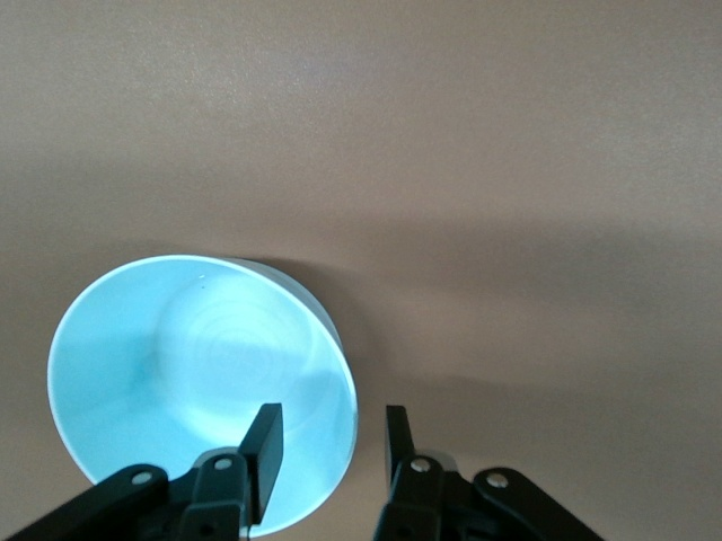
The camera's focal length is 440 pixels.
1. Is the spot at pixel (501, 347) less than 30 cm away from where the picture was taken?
yes
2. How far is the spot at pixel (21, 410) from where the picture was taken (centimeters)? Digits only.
21.7
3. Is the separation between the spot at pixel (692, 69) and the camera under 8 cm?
no
